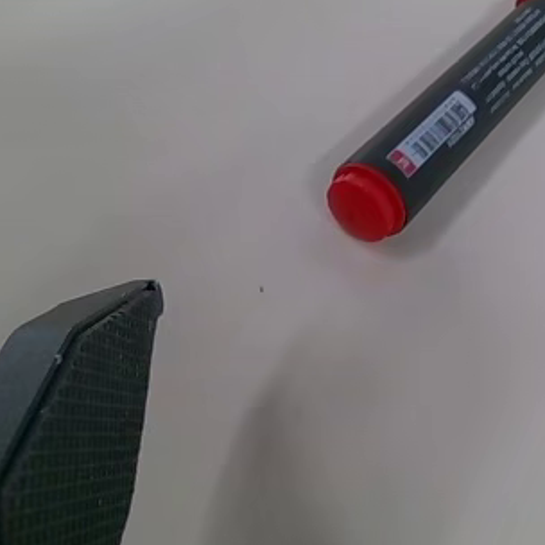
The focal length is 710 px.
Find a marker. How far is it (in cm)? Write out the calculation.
Pixel: (468, 129)
Edge pixels: (446, 72), (497, 124)
Apparent span = sqrt((497 - 446)**2 + (124 - 72)**2) = 73 px
True span ~ 1.8 cm
Distance = focal length * true span / apparent span = 710 * 1.8 / 73 = 17.5 cm
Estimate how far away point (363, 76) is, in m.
0.18
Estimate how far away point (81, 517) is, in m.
0.07
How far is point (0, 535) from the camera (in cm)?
5.8
